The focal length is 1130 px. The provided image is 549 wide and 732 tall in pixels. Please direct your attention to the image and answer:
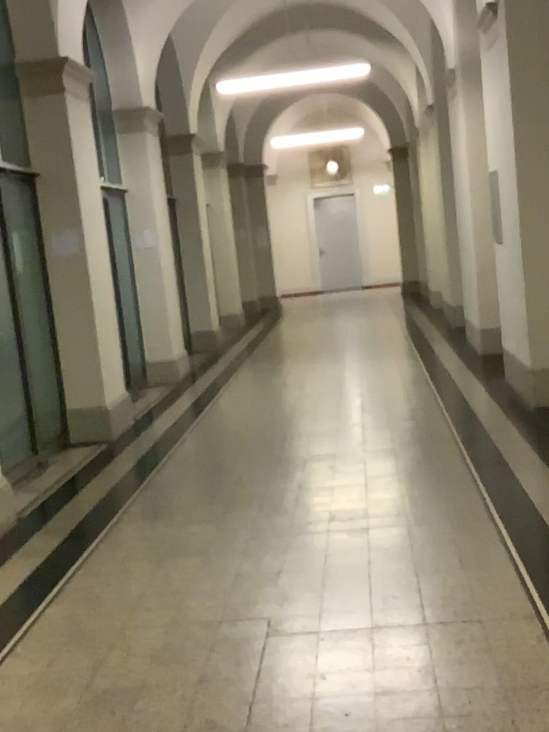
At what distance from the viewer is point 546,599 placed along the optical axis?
4293 millimetres

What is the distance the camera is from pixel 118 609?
4.69 meters

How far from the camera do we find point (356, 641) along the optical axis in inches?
160

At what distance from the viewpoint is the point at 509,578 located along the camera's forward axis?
4.58 meters
